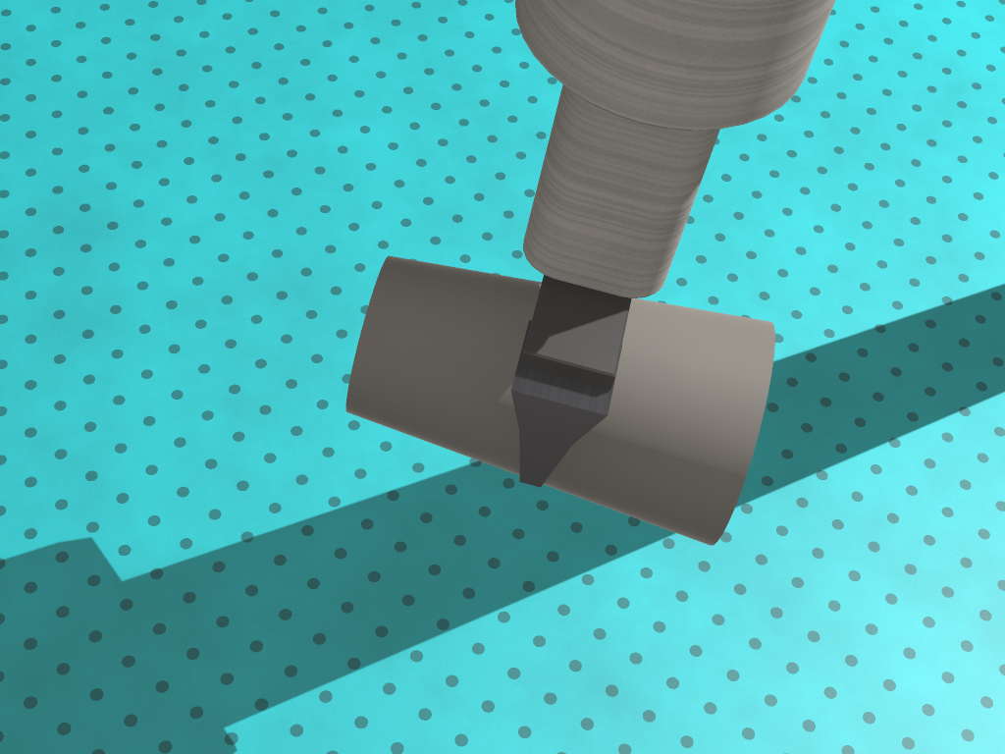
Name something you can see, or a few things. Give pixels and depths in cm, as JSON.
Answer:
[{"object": "cup", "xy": [654, 423], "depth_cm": 43.5}]

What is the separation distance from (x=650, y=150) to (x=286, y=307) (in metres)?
0.522

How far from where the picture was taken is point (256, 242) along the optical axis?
2.894 ft

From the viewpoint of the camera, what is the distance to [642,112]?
0.340 metres

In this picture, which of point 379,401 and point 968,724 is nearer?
point 379,401

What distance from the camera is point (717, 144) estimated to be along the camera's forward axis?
94.9 cm

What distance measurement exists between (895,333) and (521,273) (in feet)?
0.674

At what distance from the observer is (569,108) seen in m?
0.357

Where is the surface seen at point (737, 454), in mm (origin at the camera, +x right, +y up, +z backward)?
(63, -21, -433)

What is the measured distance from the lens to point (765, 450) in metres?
0.827

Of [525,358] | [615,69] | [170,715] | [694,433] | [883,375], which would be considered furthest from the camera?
[883,375]

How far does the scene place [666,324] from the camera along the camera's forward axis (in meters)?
0.446

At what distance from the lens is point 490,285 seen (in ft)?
1.481

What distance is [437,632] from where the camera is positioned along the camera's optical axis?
75.6 cm

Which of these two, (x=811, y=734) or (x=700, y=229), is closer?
(x=811, y=734)

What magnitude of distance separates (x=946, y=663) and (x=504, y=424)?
403 mm

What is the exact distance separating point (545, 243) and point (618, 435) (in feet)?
0.234

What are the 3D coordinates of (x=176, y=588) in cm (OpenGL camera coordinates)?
(-15.3, -9.9, -75.9)
